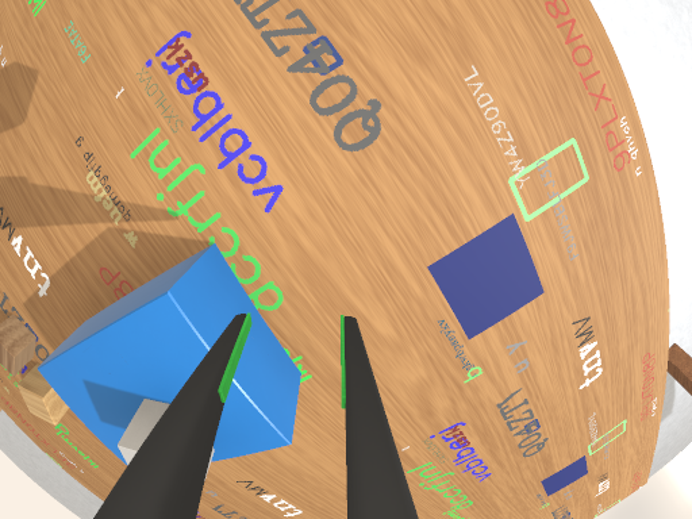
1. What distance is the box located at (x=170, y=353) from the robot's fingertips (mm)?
I'd put it at 74 millimetres.
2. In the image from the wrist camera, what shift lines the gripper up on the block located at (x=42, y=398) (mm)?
Slide 241 millimetres left and 124 millimetres down.
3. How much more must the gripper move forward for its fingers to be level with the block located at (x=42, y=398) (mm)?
I'd say 39 millimetres.
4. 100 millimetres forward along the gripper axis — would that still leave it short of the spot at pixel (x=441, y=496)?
Nope
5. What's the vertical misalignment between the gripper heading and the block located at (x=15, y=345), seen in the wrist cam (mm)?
Just 82 millimetres down.
